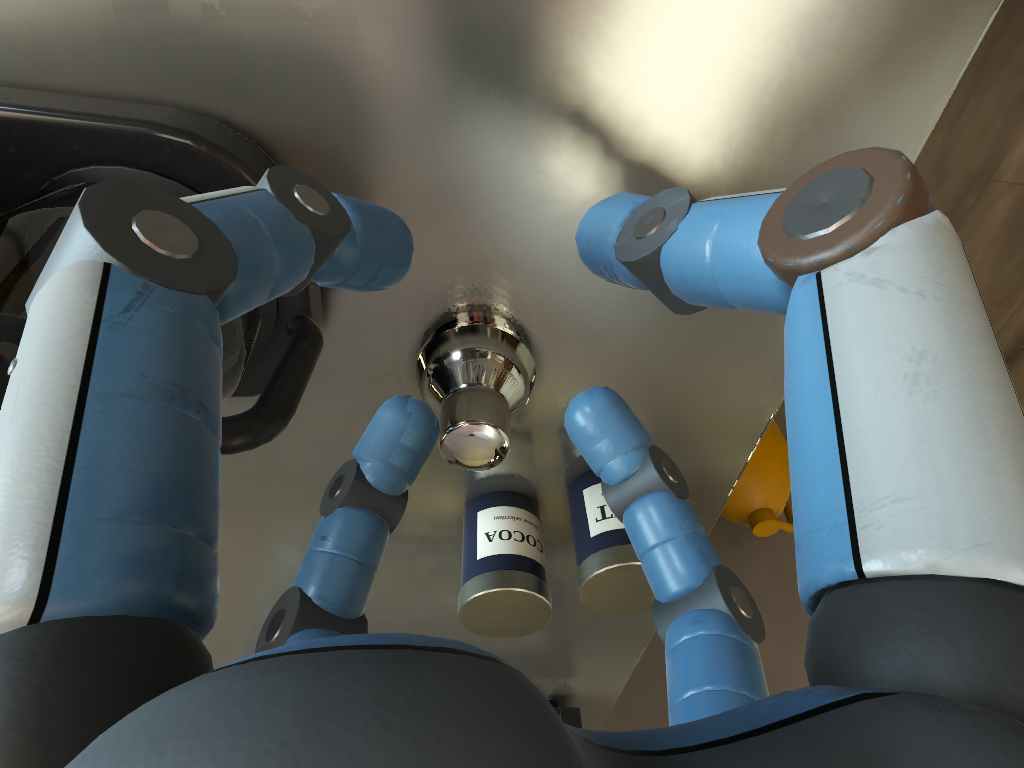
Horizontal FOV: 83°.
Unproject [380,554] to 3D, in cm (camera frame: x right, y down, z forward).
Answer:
(-3.9, 5.0, 17.0)

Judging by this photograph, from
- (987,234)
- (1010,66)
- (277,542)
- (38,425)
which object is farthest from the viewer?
(987,234)

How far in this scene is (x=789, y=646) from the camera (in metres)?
1.470

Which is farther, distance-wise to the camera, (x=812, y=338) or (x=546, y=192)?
(x=546, y=192)

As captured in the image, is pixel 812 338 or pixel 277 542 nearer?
pixel 812 338

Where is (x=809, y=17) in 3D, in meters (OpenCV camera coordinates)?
(0.153, -0.188, 0.296)

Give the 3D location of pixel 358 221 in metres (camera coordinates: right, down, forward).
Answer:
(-0.034, -0.036, 0.129)

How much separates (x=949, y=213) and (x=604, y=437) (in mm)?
1594

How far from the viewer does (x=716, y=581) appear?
0.497 ft

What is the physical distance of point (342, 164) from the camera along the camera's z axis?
1.092 feet

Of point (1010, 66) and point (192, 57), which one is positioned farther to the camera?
point (1010, 66)

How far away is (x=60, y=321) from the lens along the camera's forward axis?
0.220 ft

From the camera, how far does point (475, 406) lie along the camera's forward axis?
13.87 inches

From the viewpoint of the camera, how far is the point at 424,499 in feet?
1.706

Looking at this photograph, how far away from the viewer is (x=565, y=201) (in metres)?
0.352

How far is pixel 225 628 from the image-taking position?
2.114 feet

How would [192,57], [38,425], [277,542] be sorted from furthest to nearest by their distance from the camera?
[277,542] → [192,57] → [38,425]

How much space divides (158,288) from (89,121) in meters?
0.285

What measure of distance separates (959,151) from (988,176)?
0.110 m

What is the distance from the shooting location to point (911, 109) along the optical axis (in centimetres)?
32.6

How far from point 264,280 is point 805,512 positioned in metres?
0.091

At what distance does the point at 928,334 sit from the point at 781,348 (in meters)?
0.397

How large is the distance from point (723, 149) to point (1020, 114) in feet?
4.479
